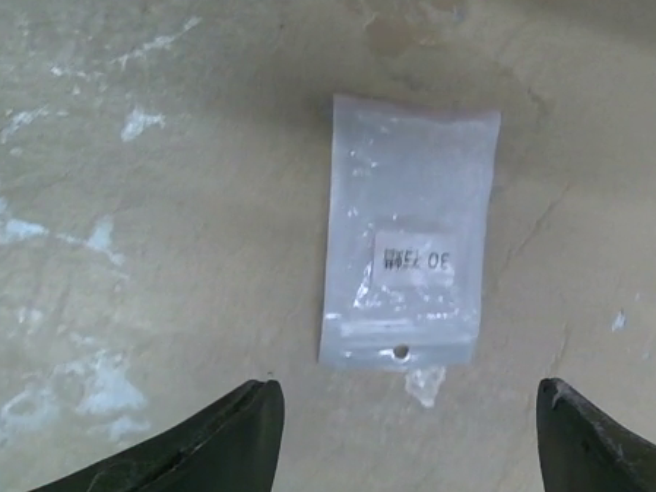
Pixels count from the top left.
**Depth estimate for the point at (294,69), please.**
20.7 cm.

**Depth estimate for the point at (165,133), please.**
20.8 cm.

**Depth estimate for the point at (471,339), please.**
23.2 cm.

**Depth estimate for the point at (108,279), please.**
21.6 cm.

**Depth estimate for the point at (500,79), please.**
21.5 cm.

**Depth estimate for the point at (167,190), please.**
21.1 cm.

